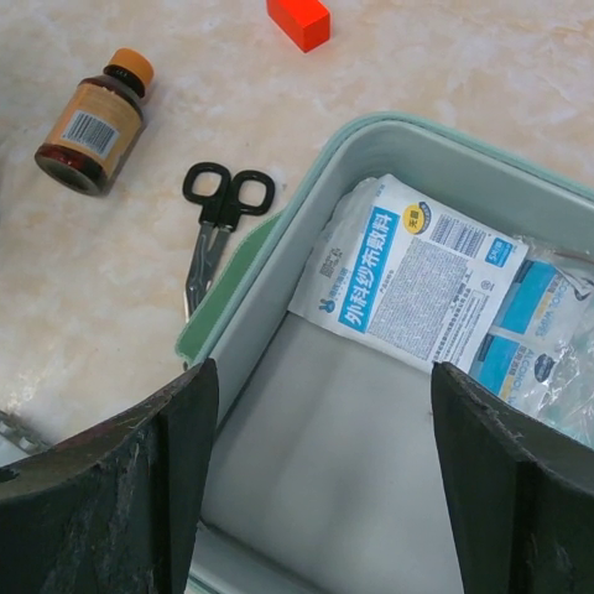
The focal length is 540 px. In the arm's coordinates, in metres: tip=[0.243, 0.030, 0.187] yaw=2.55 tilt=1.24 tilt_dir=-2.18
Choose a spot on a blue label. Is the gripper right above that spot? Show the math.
Blue label: pixel (369, 266)
Spot straight below the gripper: (320, 443)
Offset right in the picture ~ 0.026 m
Offset up in the picture ~ 0.094 m
Picture right, in the arm's axes = (cos(yaw), sin(yaw)) = (cos(2.55), sin(2.55)) = (-0.830, 0.558)
Picture up, in the arm's axes = (-sin(yaw), cos(yaw)) = (-0.558, -0.830)
Move = offset right * picture right + offset up * picture up = 0.026 * (-0.830, 0.558) + 0.094 * (-0.558, -0.830) = (-0.074, -0.064) m
Target = tip + move = (0.243, 0.030) + (-0.074, -0.064) = (0.169, -0.034) m
Length of the move = sqrt((-0.074)**2 + (-0.064)**2) = 0.098 m
Lined up (within 0.02 m)? 0.098 >= 0.02, so no
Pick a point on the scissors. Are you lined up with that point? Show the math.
Scissors: pixel (223, 204)
Spot straight below the gripper: (320, 443)
Offset right in the picture ~ -0.067 m
Offset up in the picture ~ 0.156 m
Picture right, in the arm's axes = (cos(yaw), sin(yaw)) = (cos(2.55), sin(2.55)) = (-0.830, 0.558)
Picture up, in the arm's axes = (-sin(yaw), cos(yaw)) = (-0.558, -0.830)
Move = offset right * picture right + offset up * picture up = -0.067 * (-0.830, 0.558) + 0.156 * (-0.558, -0.830) = (-0.031, -0.167) m
Target = tip + move = (0.243, 0.030) + (-0.031, -0.167) = (0.212, -0.137) m
Length of the move = sqrt((-0.031)**2 + (-0.167)**2) = 0.170 m
Lined up (within 0.02 m)? 0.170 >= 0.02, so no
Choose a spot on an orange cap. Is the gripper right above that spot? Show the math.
Orange cap: pixel (128, 58)
Spot straight below the gripper: (320, 443)
Offset right in the picture ~ -0.134 m
Offset up in the picture ~ 0.250 m
Picture right, in the arm's axes = (cos(yaw), sin(yaw)) = (cos(2.55), sin(2.55)) = (-0.830, 0.558)
Picture up, in the arm's axes = (-sin(yaw), cos(yaw)) = (-0.558, -0.830)
Move = offset right * picture right + offset up * picture up = -0.134 * (-0.830, 0.558) + 0.250 * (-0.558, -0.830) = (-0.028, -0.282) m
Target = tip + move = (0.243, 0.030) + (-0.028, -0.282) = (0.215, -0.252) m
Length of the move = sqrt((-0.028)**2 + (-0.282)**2) = 0.283 m
Lined up (within 0.02 m)? 0.283 >= 0.02, so no
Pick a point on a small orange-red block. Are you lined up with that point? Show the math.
Small orange-red block: pixel (296, 25)
Spot straight below the gripper: (320, 443)
Offset right in the picture ~ -0.022 m
Offset up in the picture ~ 0.301 m
Picture right, in the arm's axes = (cos(yaw), sin(yaw)) = (cos(2.55), sin(2.55)) = (-0.830, 0.558)
Picture up, in the arm's axes = (-sin(yaw), cos(yaw)) = (-0.558, -0.830)
Move = offset right * picture right + offset up * picture up = -0.022 * (-0.830, 0.558) + 0.301 * (-0.558, -0.830) = (-0.150, -0.262) m
Target = tip + move = (0.243, 0.030) + (-0.150, -0.262) = (0.093, -0.232) m
Length of the move = sqrt((-0.150)**2 + (-0.262)**2) = 0.302 m
Lined up (within 0.02 m)? 0.302 >= 0.02, so no
